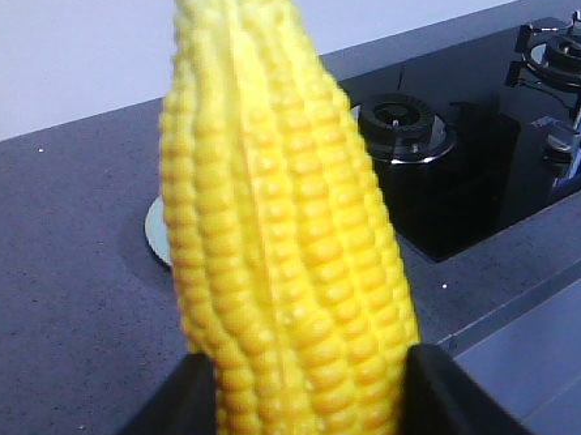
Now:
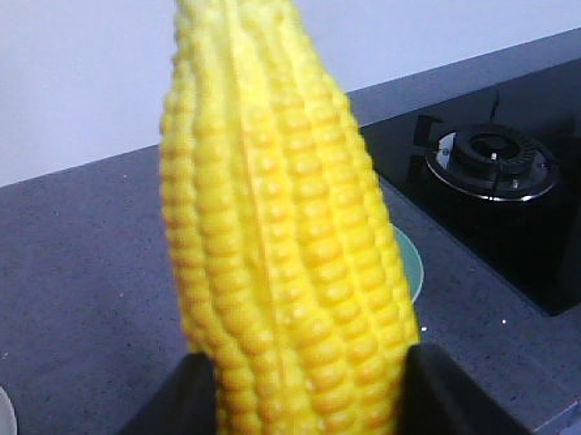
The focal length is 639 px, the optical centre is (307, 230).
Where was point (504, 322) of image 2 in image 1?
hidden
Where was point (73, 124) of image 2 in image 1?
out of view
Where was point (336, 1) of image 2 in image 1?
out of view
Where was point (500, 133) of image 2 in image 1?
[402, 102]
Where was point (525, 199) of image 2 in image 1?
[426, 161]
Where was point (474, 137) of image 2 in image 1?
[378, 107]
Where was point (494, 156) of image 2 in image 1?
[395, 122]
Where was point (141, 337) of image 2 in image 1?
[49, 293]
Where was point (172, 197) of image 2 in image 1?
moved
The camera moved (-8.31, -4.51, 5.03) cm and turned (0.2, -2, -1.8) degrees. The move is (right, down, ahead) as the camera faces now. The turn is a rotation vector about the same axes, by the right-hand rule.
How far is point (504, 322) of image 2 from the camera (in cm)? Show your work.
Match in image 1: hidden, so can't triangulate
Estimated depth: about 65.7 cm
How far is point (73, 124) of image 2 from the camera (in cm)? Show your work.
Match in image 1: out of view, so can't triangulate
Estimated depth: about 78.4 cm
